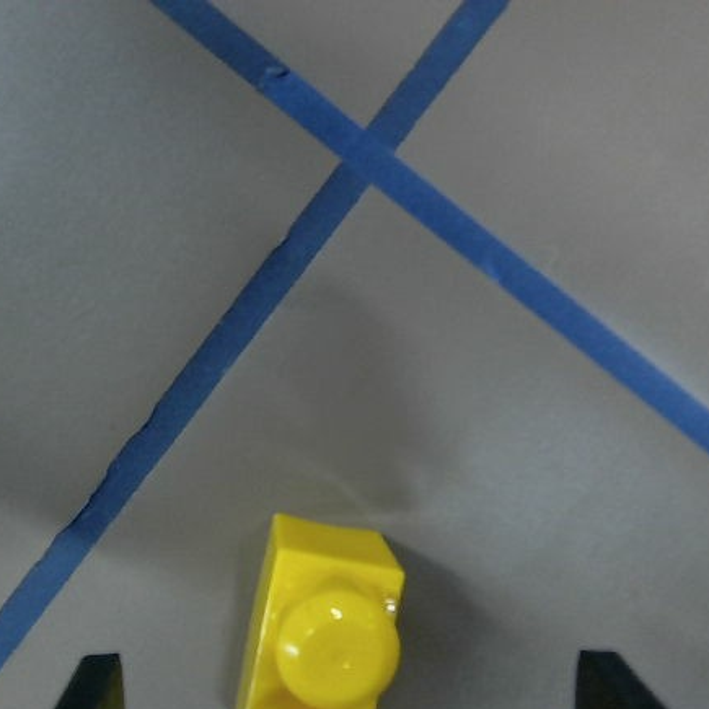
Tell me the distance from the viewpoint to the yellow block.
About 0.167 m
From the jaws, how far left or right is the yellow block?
0.007 m to the left
